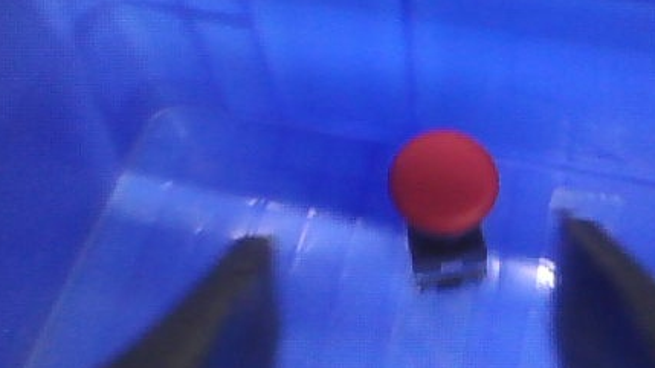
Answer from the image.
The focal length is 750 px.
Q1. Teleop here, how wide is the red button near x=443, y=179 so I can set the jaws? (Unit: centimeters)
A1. 4 centimeters.

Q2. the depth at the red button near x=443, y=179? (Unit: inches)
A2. 10 inches.

